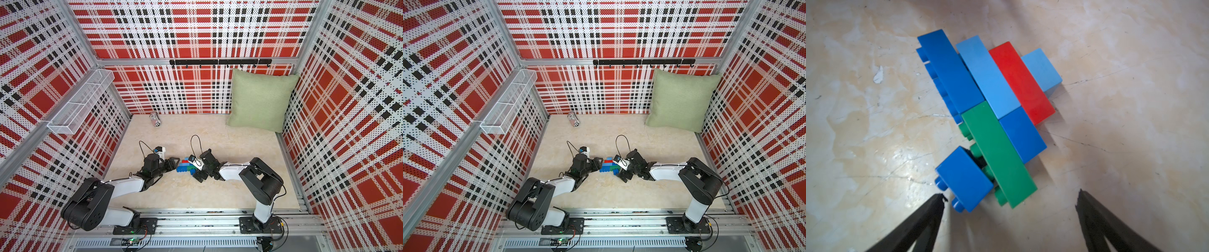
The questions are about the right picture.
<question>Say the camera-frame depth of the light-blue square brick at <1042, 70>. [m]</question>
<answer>That's 0.112 m.</answer>
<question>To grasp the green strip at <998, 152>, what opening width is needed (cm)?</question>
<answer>Looks like 2.0 cm.</answer>
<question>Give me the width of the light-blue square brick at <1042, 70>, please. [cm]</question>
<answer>Close to 1.9 cm.</answer>
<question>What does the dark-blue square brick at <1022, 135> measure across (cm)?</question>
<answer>Approximately 1.9 cm.</answer>
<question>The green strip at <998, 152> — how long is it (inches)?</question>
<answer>2.6 in.</answer>
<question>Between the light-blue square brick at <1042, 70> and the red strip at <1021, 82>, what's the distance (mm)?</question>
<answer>Somewhere around 22 mm.</answer>
